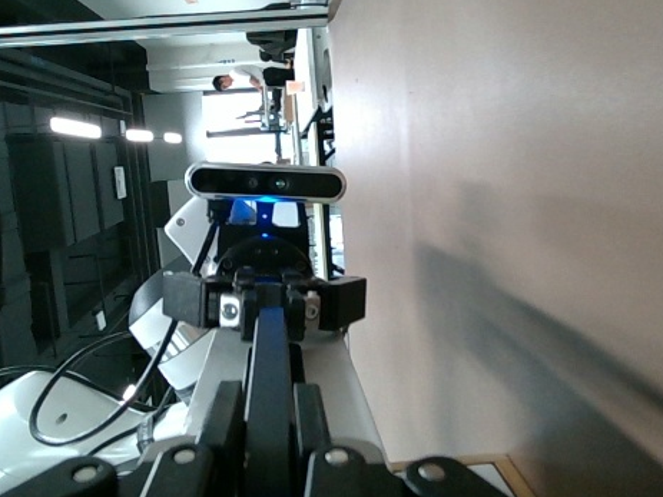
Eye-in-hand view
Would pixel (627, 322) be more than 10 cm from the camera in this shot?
Yes
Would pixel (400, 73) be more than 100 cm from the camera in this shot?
No
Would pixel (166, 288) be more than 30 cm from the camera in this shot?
Yes
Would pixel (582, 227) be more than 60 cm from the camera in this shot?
No
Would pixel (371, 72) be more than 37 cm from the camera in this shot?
Yes
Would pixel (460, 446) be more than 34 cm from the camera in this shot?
Yes
